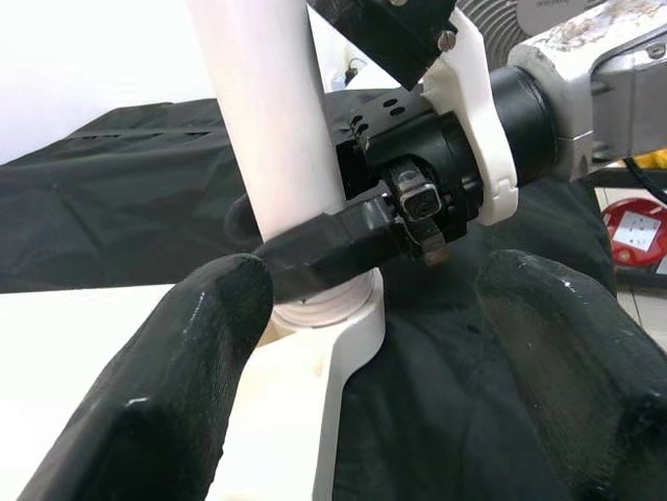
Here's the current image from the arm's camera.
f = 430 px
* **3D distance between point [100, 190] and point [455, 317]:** 12.6 inches
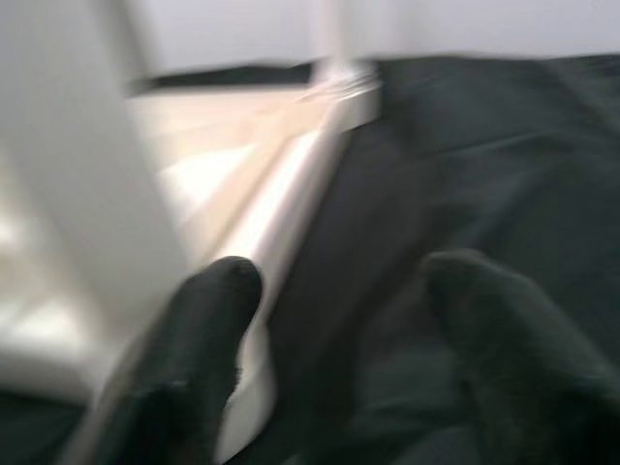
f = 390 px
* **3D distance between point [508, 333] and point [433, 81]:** 15.7 inches
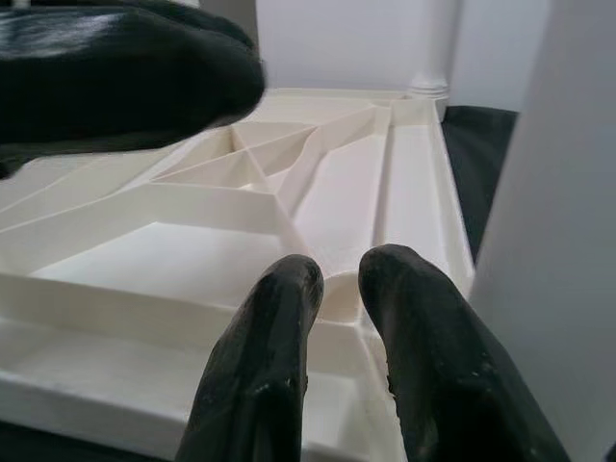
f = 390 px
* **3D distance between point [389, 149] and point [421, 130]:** 3.1 inches
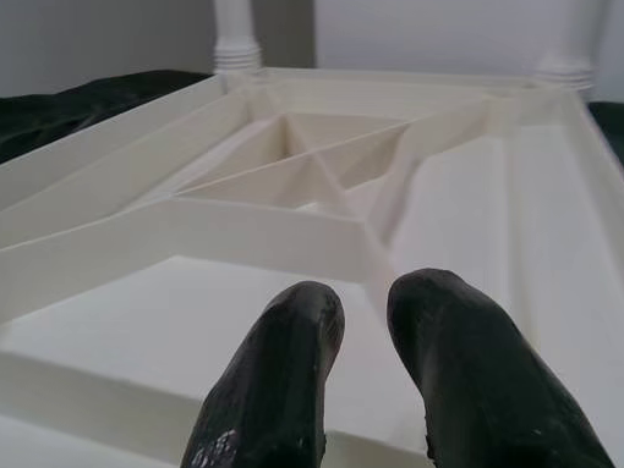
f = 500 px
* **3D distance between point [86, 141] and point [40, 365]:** 7.4 inches
